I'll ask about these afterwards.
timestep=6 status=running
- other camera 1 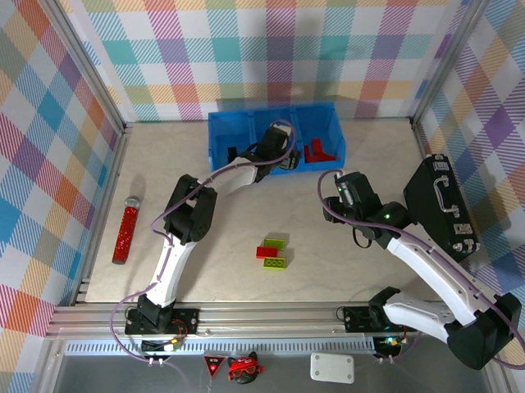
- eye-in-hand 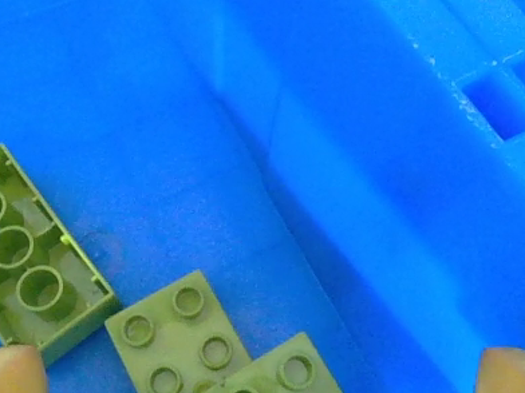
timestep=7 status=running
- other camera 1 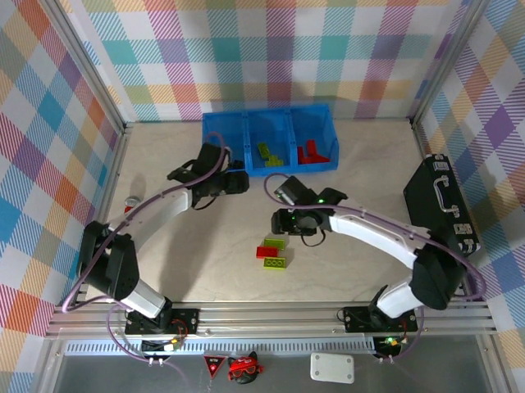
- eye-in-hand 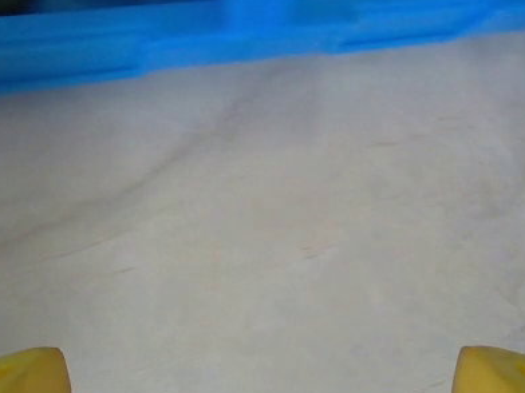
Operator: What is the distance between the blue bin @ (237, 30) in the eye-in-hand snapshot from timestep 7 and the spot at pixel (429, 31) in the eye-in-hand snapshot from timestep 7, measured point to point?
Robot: 103 millimeters
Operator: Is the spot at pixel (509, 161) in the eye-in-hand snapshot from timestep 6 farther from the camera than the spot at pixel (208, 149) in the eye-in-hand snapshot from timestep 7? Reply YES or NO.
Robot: NO
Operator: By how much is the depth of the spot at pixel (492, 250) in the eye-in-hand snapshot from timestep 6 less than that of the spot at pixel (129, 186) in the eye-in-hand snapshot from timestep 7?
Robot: 139 millimeters
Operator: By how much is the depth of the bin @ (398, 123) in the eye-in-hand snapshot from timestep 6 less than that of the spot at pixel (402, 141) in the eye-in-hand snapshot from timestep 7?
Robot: 172 millimeters
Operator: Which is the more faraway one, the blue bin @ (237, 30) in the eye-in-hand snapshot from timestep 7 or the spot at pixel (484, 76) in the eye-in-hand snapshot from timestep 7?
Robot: the spot at pixel (484, 76) in the eye-in-hand snapshot from timestep 7
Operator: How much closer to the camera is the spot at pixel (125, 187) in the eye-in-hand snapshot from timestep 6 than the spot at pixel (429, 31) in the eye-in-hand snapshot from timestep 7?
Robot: 59 millimeters
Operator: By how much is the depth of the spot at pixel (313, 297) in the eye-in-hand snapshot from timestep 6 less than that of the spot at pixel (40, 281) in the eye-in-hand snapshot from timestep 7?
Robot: 42 millimeters
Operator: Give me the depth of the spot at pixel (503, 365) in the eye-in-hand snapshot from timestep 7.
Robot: 81 millimeters
